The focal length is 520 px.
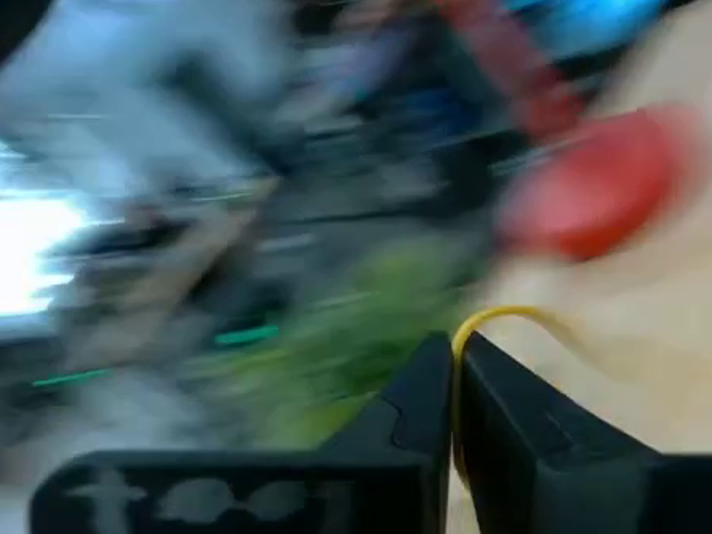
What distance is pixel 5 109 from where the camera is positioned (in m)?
2.43

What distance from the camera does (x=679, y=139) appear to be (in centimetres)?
34.9

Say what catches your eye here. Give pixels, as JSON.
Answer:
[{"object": "thin yellow band", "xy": [503, 310]}]

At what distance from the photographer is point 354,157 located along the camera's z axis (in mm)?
2572

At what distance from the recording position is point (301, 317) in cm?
24.7

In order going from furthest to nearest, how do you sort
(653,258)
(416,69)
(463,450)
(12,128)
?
(12,128) > (416,69) > (653,258) > (463,450)

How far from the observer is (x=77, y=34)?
243.3 centimetres

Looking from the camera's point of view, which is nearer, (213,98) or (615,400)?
(615,400)

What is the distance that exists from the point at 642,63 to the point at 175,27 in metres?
2.46

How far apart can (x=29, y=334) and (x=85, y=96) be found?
1.09 metres

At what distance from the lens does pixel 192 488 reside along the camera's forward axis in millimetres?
36

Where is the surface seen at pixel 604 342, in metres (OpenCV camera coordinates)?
(0.151, 0.047, 0.302)

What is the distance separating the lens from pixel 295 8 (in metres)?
2.52

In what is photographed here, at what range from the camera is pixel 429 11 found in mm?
2039

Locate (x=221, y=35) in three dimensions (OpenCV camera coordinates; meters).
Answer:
(-0.628, -1.094, 2.514)

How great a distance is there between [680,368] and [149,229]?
253.3cm

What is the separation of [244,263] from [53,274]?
0.81 metres

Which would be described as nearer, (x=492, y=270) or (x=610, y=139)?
(x=610, y=139)
